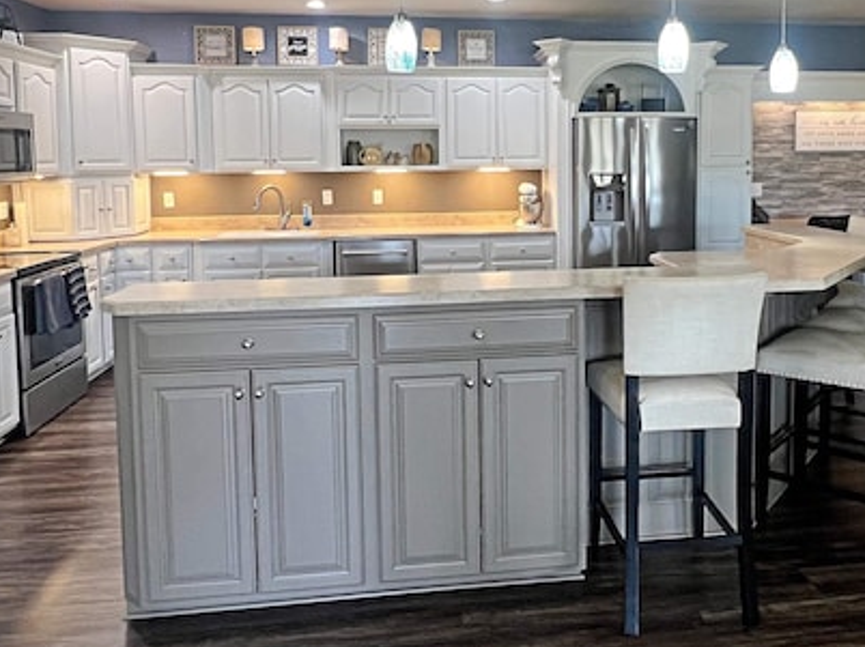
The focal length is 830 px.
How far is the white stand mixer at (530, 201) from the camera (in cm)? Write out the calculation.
Endpoints: (530, 181), (530, 225)
Actual span ≈ 35.9 cm
Apparent span = 225 - 181 = 44 px
Depth = focal length × actual span / apparent span = 830 × 35.9 / 44 = 677.2 cm
